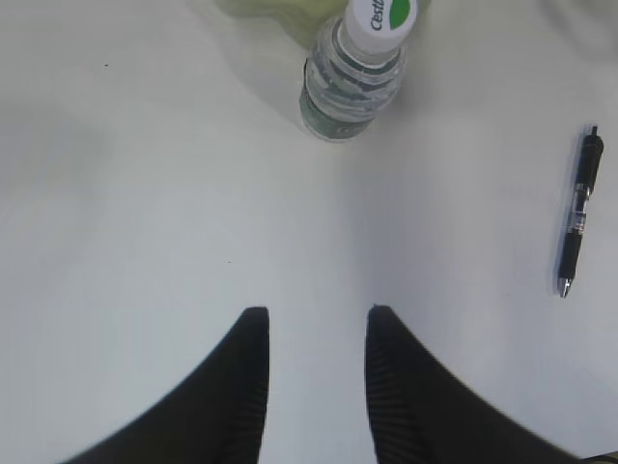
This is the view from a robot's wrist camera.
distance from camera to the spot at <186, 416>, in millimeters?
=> The camera is 73 mm from the spot at <186, 416>.
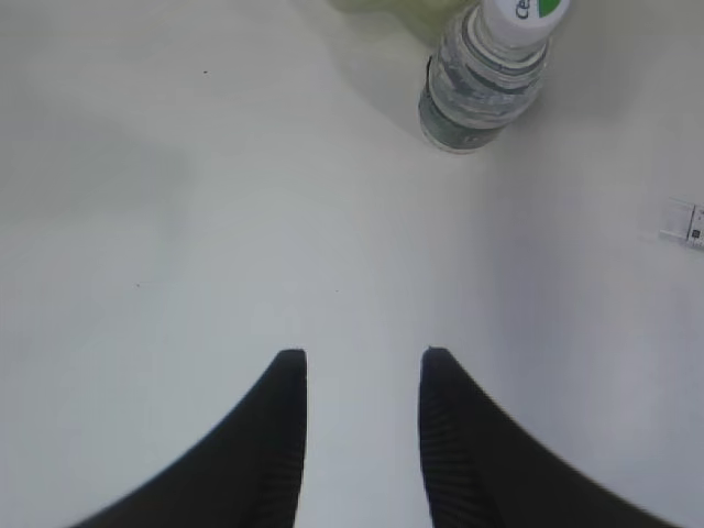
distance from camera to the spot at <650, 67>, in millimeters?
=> The camera is 383 mm from the spot at <650, 67>.
